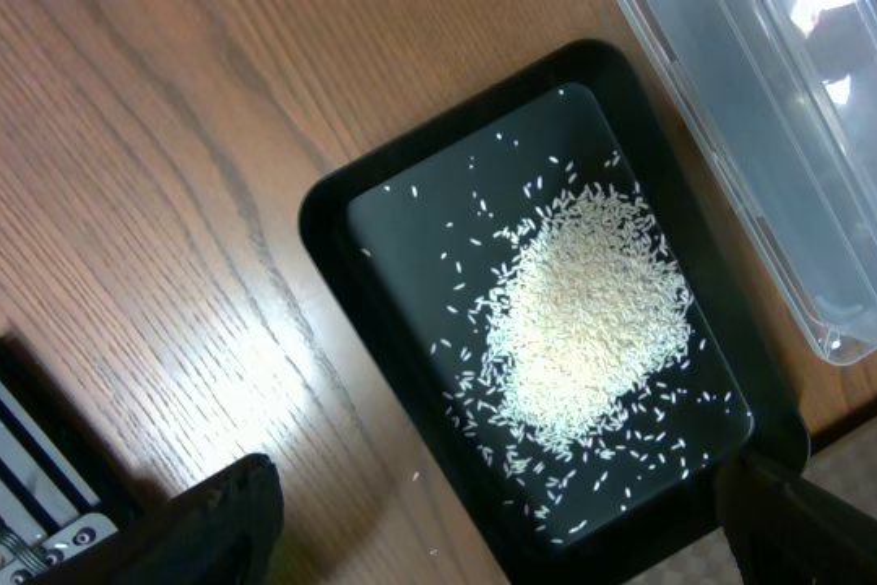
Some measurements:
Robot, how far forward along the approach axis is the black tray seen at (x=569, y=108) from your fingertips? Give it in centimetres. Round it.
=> In the gripper's forward direction, the gap from the tips to the black tray seen at (x=569, y=108) measures 25 centimetres.
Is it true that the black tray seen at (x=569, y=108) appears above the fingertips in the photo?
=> Yes.
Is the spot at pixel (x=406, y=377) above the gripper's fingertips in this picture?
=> Yes.
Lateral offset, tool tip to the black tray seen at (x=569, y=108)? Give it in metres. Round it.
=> Taken left-right from the claw, the black tray seen at (x=569, y=108) is located 0.04 metres right.
